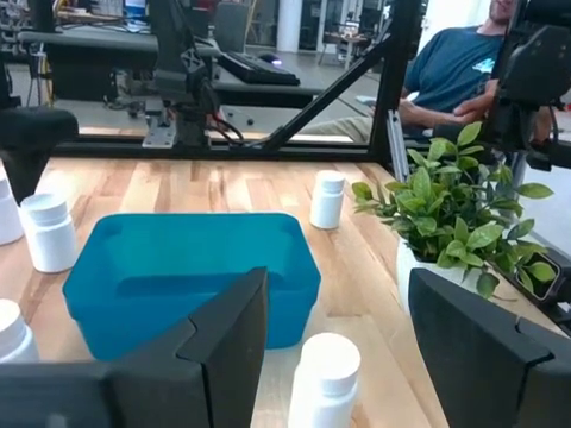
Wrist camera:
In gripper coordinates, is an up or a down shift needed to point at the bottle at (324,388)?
Down

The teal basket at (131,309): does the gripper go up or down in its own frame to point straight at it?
Down

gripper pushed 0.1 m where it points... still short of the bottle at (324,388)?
No

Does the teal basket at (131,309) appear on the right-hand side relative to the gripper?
No

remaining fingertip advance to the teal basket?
Around 0.135 m

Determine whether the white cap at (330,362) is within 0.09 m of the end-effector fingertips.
No

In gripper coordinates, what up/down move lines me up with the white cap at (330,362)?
0.103 m down

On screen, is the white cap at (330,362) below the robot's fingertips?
Yes

